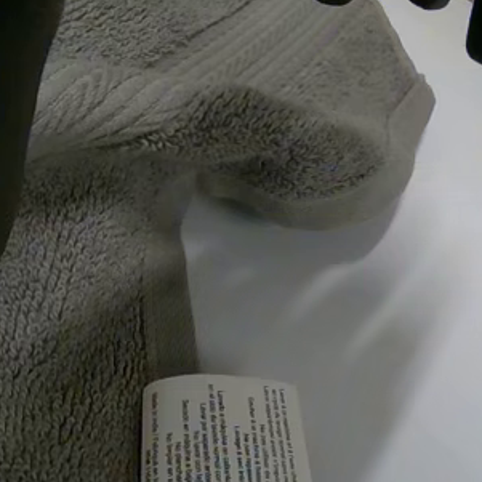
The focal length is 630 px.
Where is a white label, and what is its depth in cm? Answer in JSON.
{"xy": [204, 426], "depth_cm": 16.1}
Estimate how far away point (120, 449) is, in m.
0.153
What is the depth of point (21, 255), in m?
0.168
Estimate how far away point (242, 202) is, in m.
0.249
